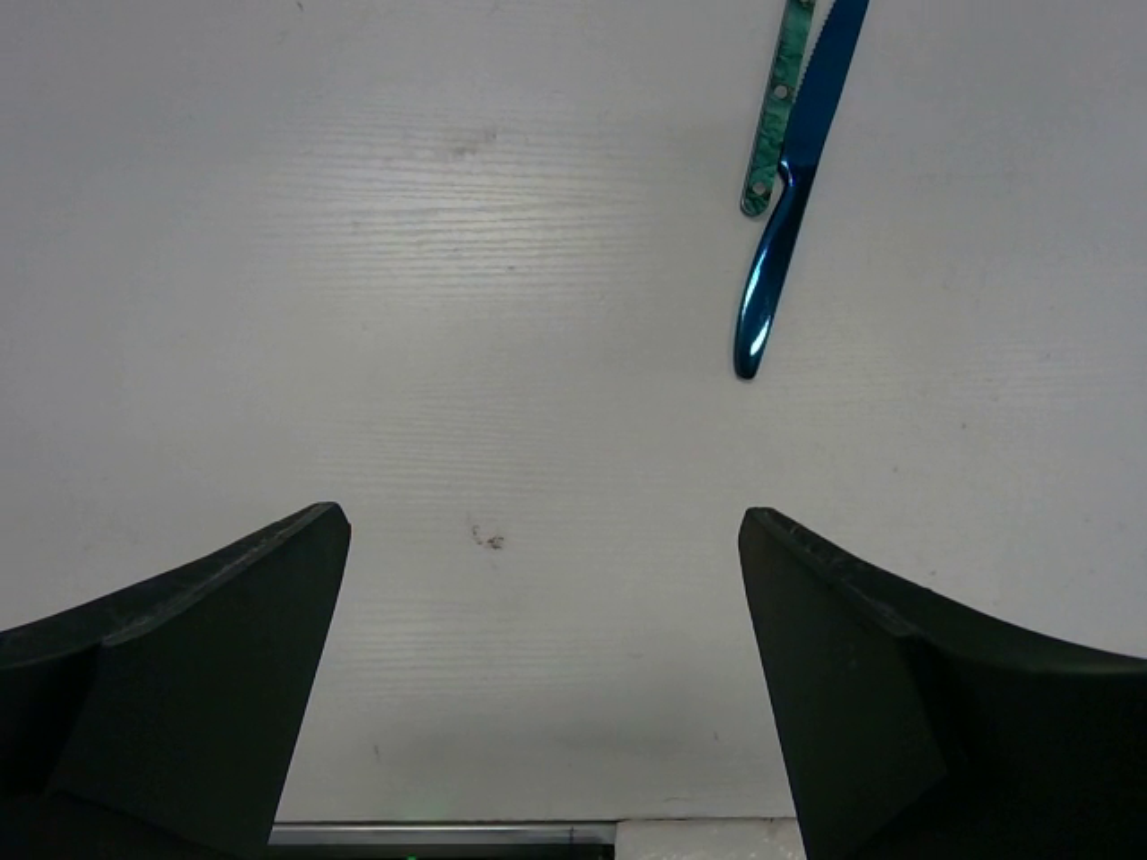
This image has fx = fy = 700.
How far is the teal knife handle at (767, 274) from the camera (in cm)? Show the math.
Physical size ≈ 10.1 cm
Endpoints: (740, 375), (797, 166)
Size in pixels = sqrt((797 - 740)^2 + (375 - 166)^2) = 217 px
Depth = focal length * physical size / size in pixels = 700 * 10.1 / 217 = 32.6 cm
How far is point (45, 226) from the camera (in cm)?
32.4
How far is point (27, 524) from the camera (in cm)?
32.8
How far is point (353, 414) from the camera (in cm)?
32.9
